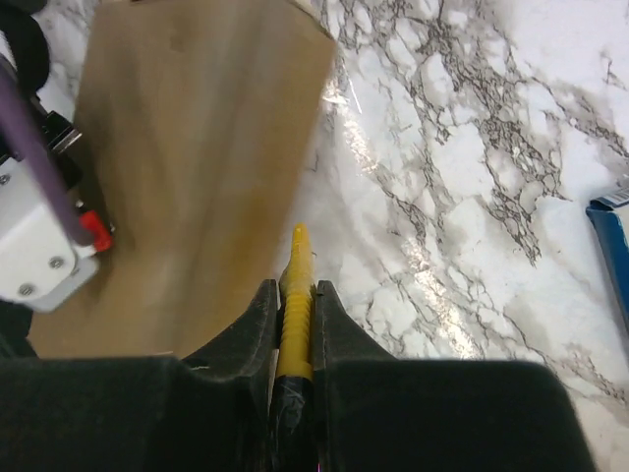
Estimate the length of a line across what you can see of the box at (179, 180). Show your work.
Real size ≈ 12.9 cm
Endpoints: (78, 160), (290, 203)
Size in the image = √((290 − 78)² + (203 − 160)²) = 216 px
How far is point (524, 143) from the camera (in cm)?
30.0
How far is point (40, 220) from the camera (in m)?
0.169
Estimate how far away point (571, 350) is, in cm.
31.5
